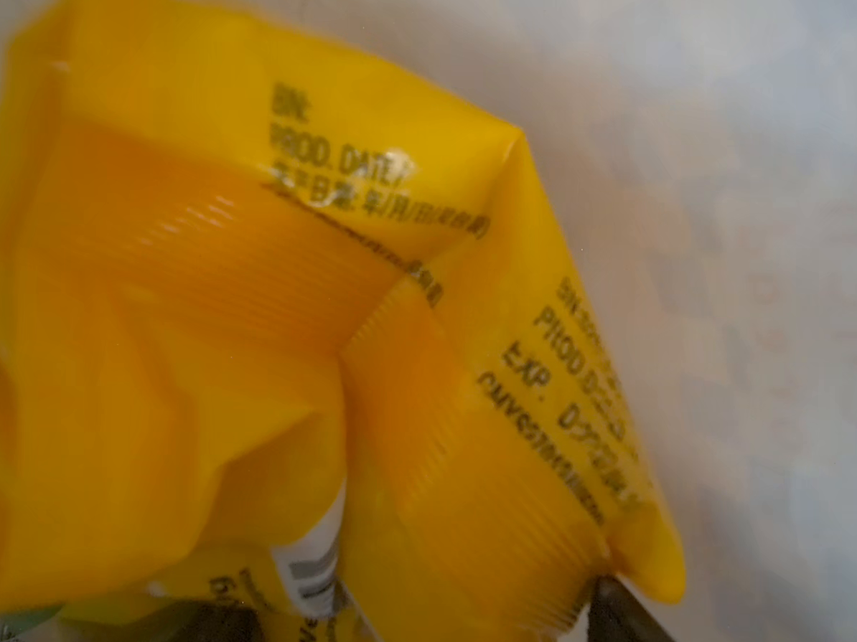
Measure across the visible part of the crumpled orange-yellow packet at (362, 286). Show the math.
Real size ≈ 7.9 cm
Edges: (204, 602), (457, 97)
Apparent size = sqrt((457 - 204)^2 + (602 - 97)^2) = 565 px
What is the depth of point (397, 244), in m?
0.068
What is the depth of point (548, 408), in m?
0.074
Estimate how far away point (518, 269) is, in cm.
6.9
